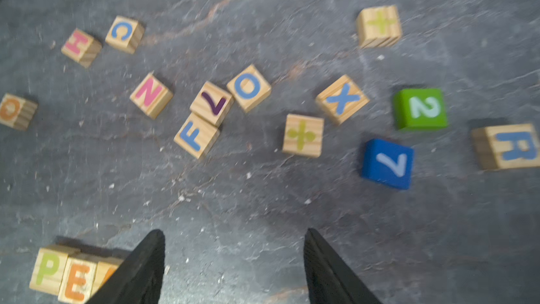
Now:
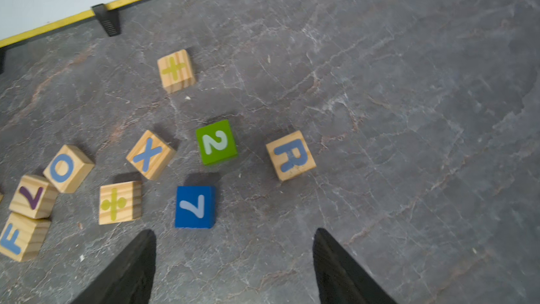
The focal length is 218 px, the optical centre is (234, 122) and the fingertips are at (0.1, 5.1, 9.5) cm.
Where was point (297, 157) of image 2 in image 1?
[523, 149]
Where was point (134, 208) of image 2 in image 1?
[320, 146]
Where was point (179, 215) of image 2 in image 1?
[373, 166]
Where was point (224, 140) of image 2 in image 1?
[436, 109]
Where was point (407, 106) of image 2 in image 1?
out of view
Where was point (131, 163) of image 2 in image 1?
[321, 102]
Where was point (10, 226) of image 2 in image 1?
[190, 124]
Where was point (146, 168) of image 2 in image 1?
[340, 111]
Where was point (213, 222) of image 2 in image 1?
[404, 185]
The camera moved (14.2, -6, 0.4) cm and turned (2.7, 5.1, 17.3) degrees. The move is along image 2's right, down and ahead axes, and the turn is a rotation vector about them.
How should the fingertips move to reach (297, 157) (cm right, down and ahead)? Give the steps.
Match in image 1: (523, 149)
Lens distortion: small
Corrected for the turn = (523, 149) rotated by (-2.7, -5.1, -17.3) degrees = (472, 80)
Parallax in x = 472 − 297 = 175 px
Pixels from centre = 472 − 234 = 238 px
Depth = (focal length × move right − pixels from centre × move ahead) ÷ parallax = (218 × 14.2 − 238 × 0.4) ÷ 175 = (3095.6 − 95.2) ÷ 175 = 3000.4 ÷ 175 = 17.1 cm
Right of the camera ≈ 4.9 cm
Down from the camera ≈ 2.5 cm
Offset = (right, down, depth) − fingertips = (4.9, 2.5, 17.1) − (0.1, 5.1, 9.5) = (4.8, -2.6, 7.6) cm
Between the fingers? no
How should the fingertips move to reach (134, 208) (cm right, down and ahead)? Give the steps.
Match in image 1: (320, 146)
Lens distortion: small
Corrected for the turn = (320, 146) rotated by (-2.7, -5.1, -17.3) degrees = (303, 132)
Parallax in x = 303 − 134 = 169 px
Pixels from centre = 303 − 234 = 69 px
Depth = (focal length × move right − pixels from centre × move ahead) ÷ parallax = (218 × 14.2 − 69 × 0.4) ÷ 169 = (3095.6 − 27.6) ÷ 169 = 3068 ÷ 169 = 18.2 cm
Right of the camera ≈ -8.4 cm
Down from the camera ≈ 6.7 cm
Offset = (right, down, depth) − fingertips = (-8.4, 6.7, 18.2) − (0.1, 5.1, 9.5) = (-8.5, 1.6, 8.7) cm
Between the fingers? no
